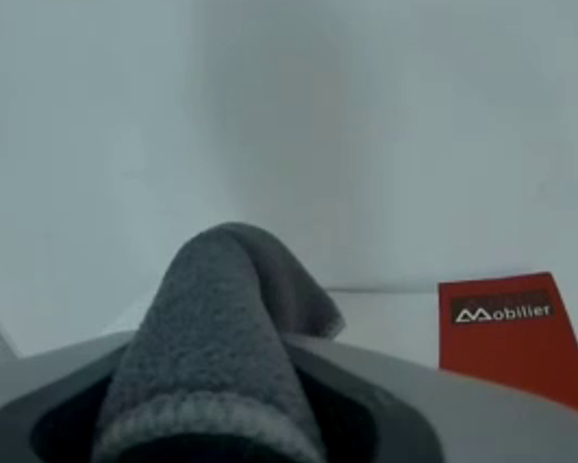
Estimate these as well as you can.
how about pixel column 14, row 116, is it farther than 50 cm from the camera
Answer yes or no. Yes
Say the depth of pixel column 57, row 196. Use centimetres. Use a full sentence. Pixel column 57, row 196 appears at a camera distance of 75.8 cm.
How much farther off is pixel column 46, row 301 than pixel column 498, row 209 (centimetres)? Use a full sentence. Seen from the camera, pixel column 46, row 301 lies further off than pixel column 498, row 209 by about 57.3 cm.
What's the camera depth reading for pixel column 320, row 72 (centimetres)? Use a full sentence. From the viewpoint of this photo, pixel column 320, row 72 is 42.8 cm away.
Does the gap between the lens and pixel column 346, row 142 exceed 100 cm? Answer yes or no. No
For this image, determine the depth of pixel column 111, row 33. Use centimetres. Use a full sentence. Pixel column 111, row 33 has a depth from the camera of 49.4 cm.
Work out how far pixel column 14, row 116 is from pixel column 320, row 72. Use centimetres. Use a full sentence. Pixel column 14, row 116 and pixel column 320, row 72 are 83.6 cm apart.
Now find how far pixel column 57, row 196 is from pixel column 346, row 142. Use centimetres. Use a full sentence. Taking depth into account, pixel column 346, row 142 and pixel column 57, row 196 are 77.6 cm apart.
